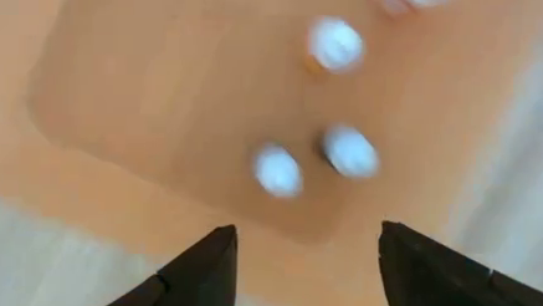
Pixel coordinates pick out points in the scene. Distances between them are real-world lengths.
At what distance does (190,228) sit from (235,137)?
0.051 meters

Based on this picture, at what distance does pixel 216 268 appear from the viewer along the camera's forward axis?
78 millimetres

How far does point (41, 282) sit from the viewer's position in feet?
0.641

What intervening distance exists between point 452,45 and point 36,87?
20.2 centimetres

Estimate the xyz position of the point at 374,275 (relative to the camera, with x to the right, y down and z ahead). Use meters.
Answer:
(0.055, 0.066, 0.215)

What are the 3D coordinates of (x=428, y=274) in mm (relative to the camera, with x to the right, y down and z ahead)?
(30, 24, 77)

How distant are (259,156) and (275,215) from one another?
0.032m

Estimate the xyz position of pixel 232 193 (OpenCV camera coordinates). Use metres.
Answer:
(-0.019, 0.020, 0.201)

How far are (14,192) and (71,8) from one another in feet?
0.297

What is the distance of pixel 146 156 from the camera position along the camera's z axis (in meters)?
0.194

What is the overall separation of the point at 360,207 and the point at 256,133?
67mm

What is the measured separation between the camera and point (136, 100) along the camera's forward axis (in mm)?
190

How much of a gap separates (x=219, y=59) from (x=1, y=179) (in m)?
0.118

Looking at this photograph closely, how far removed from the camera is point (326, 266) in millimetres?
211

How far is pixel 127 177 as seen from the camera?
0.194 m

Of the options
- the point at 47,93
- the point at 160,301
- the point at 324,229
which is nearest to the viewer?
the point at 160,301

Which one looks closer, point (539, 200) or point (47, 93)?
point (47, 93)

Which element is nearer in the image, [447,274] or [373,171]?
[447,274]

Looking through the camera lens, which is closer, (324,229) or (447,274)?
(447,274)

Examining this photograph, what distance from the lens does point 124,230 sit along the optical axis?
0.197m

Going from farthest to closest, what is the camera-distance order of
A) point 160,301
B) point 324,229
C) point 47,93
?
point 324,229
point 47,93
point 160,301

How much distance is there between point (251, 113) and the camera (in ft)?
0.646

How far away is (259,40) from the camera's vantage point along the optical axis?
193 mm
